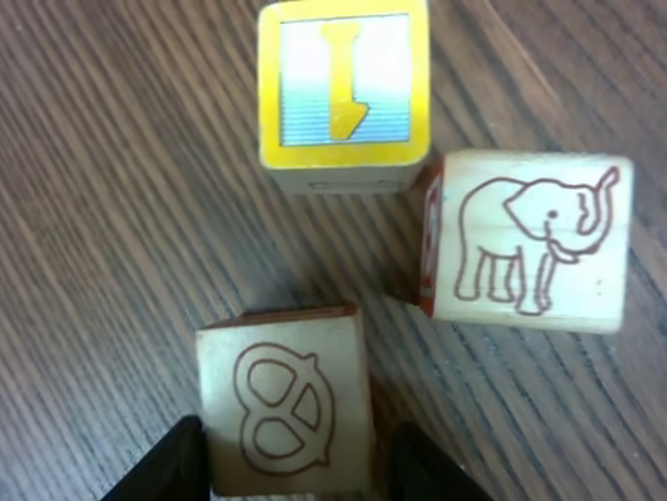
[request] The elephant cube near (x=527, y=242): how far above or below the gripper axis, as the wrist camera sees it?
A: 1.7 inches up B: 1.7 inches down
[reply] A
[request] For the hand to aim right at the yellow-framed cube near (x=344, y=93), up or down according to its camera?
A: down B: up
[reply] B
[request] In the wrist camera image, what side-to-side and up-down translation aligns the tool tip with the pretzel cube near (x=283, y=401)? Report lengths in inches.
[reply] 0.2 inches to the left, 0.6 inches up
[request] If you want to line up with the elephant cube near (x=527, y=242), is it a left or a right move?
A: right B: left
[reply] A
